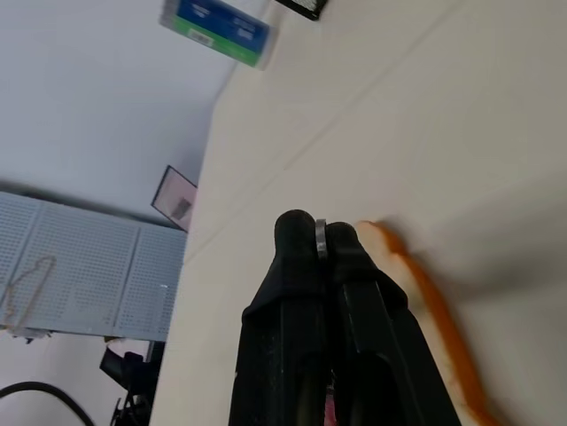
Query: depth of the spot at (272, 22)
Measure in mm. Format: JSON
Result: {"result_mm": 544}
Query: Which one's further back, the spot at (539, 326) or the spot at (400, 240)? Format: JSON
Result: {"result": "spot at (400, 240)"}
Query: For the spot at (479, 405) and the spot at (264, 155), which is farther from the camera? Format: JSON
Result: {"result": "spot at (264, 155)"}
